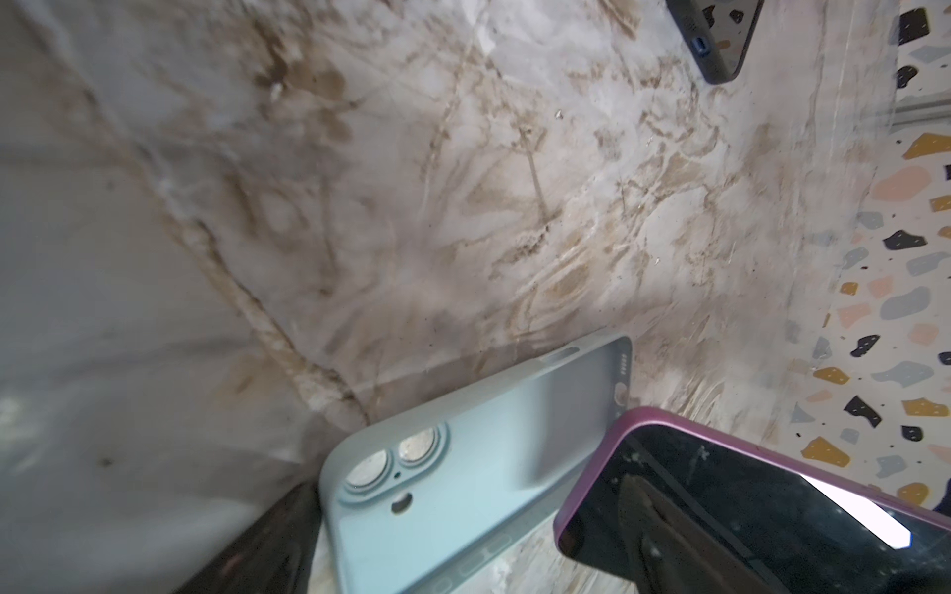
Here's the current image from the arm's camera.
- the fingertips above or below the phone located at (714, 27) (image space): Below
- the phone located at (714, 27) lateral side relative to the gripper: Right
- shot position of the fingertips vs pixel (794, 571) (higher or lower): Higher
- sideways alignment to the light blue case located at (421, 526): 1.6 cm left
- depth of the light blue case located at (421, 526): 12.1 cm
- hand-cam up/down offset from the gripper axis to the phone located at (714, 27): 12.8 cm up
